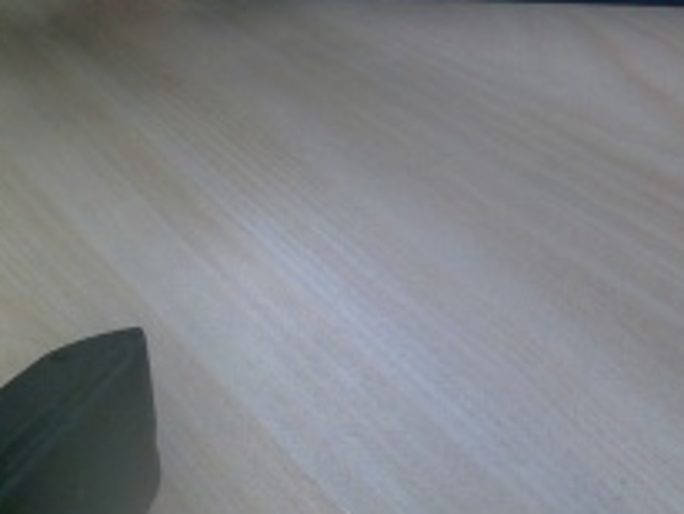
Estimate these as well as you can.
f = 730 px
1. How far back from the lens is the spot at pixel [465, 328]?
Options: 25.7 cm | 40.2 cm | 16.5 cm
16.5 cm
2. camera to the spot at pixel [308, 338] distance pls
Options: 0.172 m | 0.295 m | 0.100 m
0.172 m
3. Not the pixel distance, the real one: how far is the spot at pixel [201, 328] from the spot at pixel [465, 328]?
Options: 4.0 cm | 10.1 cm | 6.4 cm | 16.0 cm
6.4 cm
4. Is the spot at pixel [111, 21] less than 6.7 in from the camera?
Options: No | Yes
No
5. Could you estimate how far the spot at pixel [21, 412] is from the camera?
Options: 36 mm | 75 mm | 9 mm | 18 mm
75 mm
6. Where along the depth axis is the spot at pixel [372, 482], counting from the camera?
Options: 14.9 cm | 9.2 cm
14.9 cm
